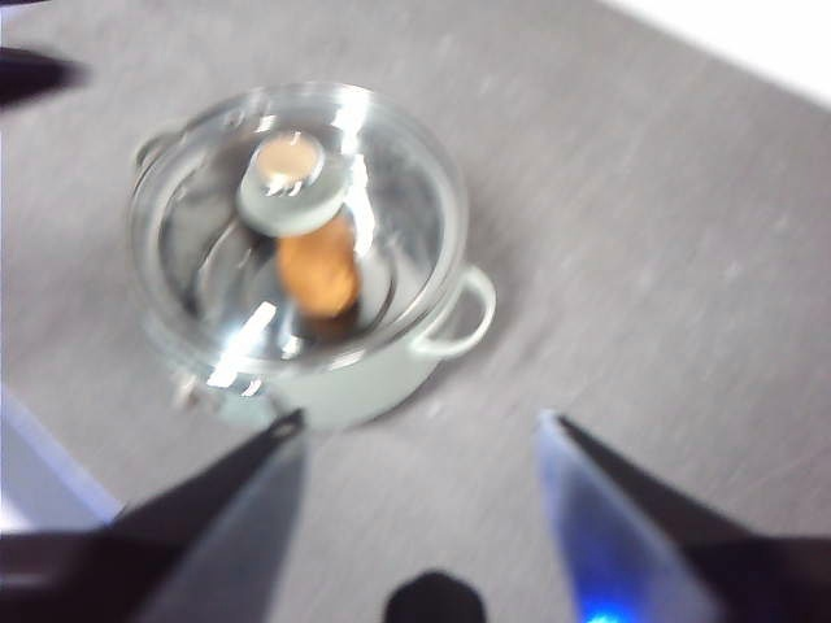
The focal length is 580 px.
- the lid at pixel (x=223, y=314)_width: 23.6 cm
